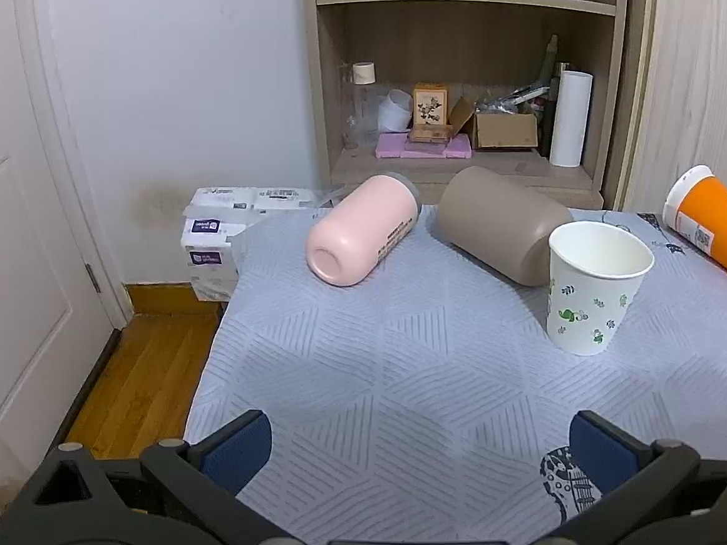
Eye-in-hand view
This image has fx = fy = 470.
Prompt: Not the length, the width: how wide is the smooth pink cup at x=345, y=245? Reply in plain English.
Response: Somewhere near 5.7cm.

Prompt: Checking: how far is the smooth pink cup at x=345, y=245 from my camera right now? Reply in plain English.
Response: About 35.7cm.

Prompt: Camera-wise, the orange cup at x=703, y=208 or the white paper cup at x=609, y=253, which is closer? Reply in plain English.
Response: It looks like the white paper cup is nearer.

